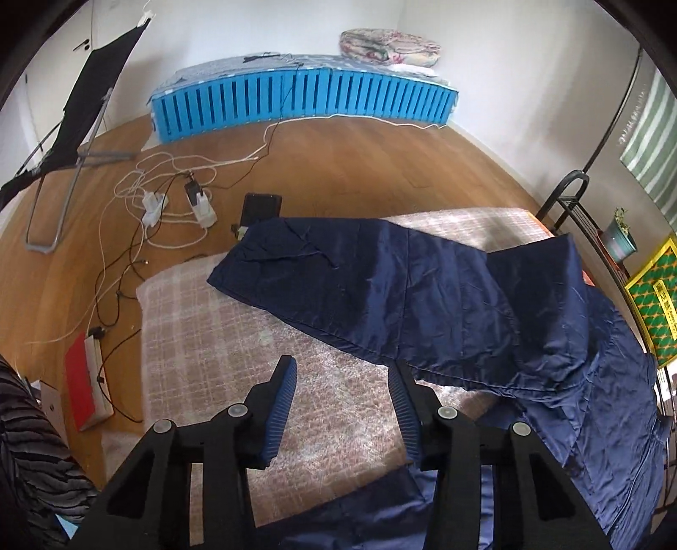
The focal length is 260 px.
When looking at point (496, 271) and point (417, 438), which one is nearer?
point (417, 438)

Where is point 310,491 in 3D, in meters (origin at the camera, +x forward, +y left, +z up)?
(0.130, 0.018, -0.129)

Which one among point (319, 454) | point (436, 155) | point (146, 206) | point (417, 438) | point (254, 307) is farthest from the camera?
point (436, 155)

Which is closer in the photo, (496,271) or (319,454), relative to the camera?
(319,454)

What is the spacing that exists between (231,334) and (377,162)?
0.906 m

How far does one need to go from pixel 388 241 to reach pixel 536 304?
6.54 inches

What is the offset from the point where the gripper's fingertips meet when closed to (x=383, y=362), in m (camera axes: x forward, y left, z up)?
(0.061, -0.033, -0.018)

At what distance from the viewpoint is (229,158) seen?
83.9cm

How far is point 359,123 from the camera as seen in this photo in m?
1.128

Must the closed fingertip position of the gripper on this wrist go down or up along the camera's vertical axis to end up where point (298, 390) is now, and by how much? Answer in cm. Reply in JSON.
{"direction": "down", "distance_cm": 3.4}

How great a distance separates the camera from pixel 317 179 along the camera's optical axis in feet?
2.599

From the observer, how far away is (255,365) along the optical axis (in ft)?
0.597

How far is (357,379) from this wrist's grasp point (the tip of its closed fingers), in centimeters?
6.2

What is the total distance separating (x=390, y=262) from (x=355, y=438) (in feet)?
0.530

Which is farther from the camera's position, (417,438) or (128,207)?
(128,207)

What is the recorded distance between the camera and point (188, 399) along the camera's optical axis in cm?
15.9

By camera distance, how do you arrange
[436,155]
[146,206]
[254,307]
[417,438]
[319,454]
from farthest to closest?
[436,155] > [146,206] > [254,307] > [319,454] > [417,438]

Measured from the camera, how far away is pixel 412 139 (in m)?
1.099

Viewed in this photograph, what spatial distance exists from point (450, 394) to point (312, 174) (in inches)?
31.69

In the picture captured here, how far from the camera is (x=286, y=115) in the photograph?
1091 mm

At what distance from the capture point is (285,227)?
265 millimetres

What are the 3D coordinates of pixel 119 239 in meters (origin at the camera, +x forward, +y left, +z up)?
(0.576, 0.675, 0.155)

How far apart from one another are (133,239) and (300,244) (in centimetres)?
66.8

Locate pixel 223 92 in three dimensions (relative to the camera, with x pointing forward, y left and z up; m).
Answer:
(0.852, 0.534, 0.912)

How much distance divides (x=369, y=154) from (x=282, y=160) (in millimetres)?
340

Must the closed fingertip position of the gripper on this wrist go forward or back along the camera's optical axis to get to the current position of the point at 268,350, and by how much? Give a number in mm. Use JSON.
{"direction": "forward", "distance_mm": 61}

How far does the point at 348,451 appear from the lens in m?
0.150
